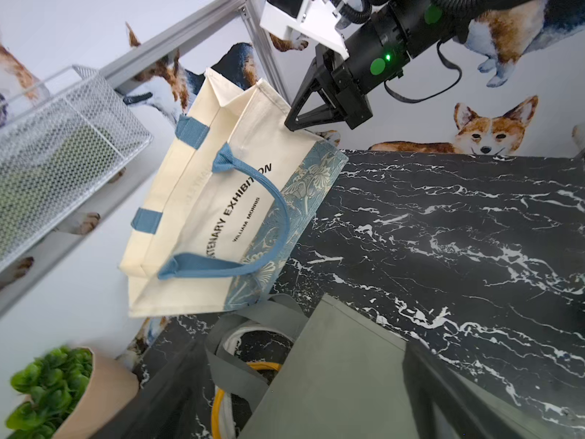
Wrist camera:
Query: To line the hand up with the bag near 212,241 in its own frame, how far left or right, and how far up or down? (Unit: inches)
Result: 5.6 inches to the left, 4.5 inches down
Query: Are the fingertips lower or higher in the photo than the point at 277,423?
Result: higher
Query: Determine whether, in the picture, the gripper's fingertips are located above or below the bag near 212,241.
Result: below
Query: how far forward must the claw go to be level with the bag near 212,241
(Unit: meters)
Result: 0.253 meters
